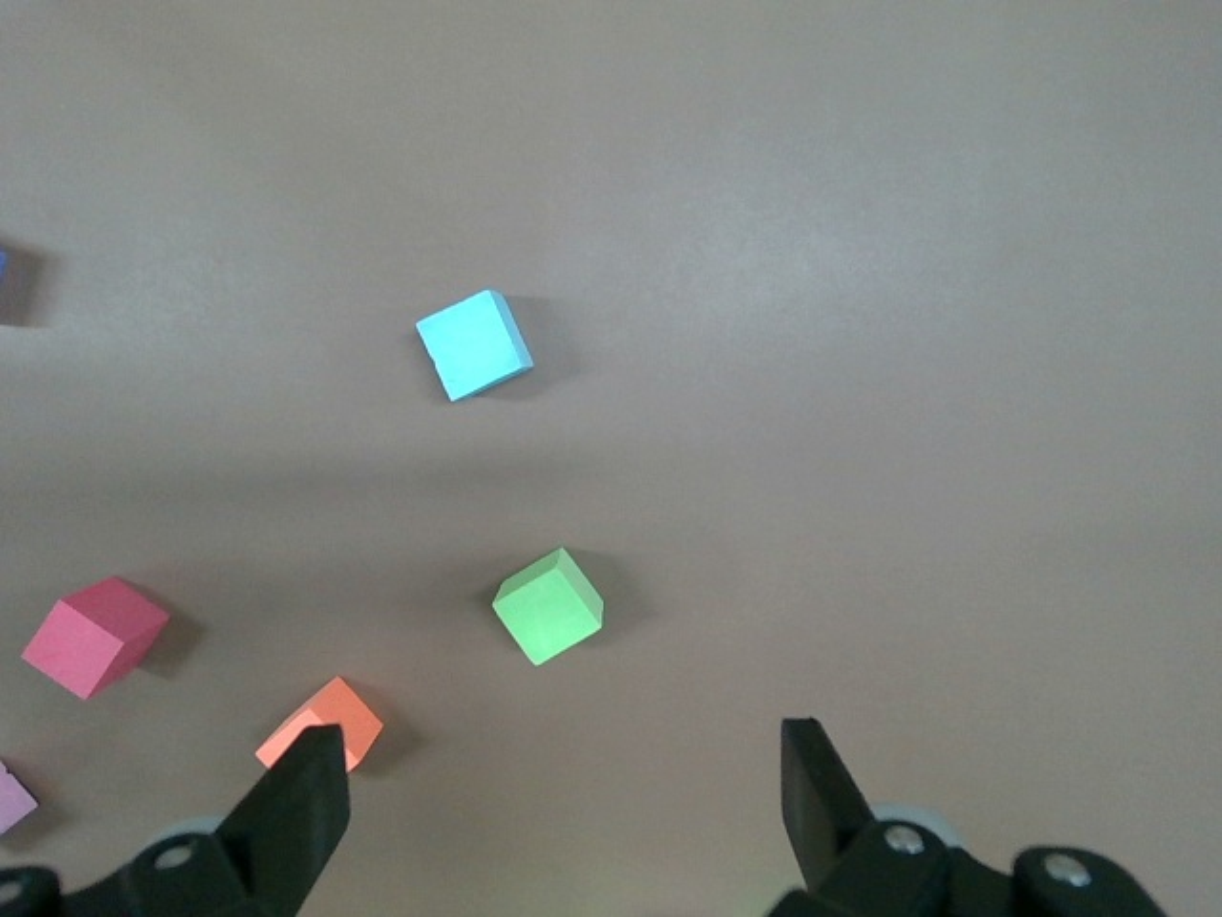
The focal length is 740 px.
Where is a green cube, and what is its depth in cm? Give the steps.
Location: (548, 606)
Edges: (511, 629), (589, 582)
Size in the image = sqrt((589 - 511)^2 + (629 - 582)^2) = 91 px
Actual size: about 7.1 cm
Depth = focal length * actual size / size in the image = 740 * 7.1 / 91 = 57.7 cm
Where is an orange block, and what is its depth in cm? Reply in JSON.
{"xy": [337, 705], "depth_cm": 60.2}
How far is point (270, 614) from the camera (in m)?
0.623
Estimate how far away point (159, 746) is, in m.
0.644
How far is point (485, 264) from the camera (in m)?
0.575
